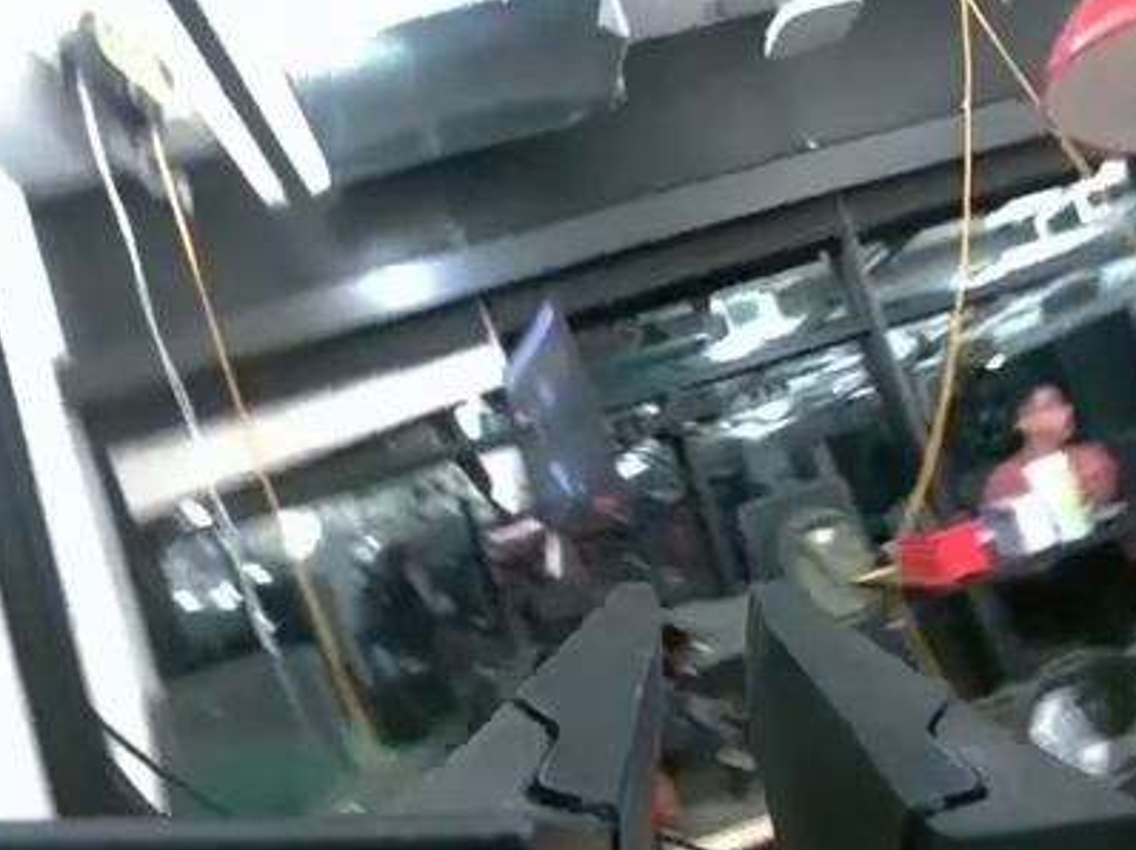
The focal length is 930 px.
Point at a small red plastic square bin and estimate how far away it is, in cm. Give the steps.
Pixel: (943, 557)
Edge pixels: (899, 569), (987, 546)
Span in pixels = √((987 − 899)² + (569 − 546)²) = 91 px
True span ≈ 25.6 cm
Distance from the camera = focal length × true span / span in pixels = 930 × 25.6 / 91 = 261.6 cm
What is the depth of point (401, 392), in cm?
365.5
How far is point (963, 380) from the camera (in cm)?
368.4
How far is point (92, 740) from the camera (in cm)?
69.9
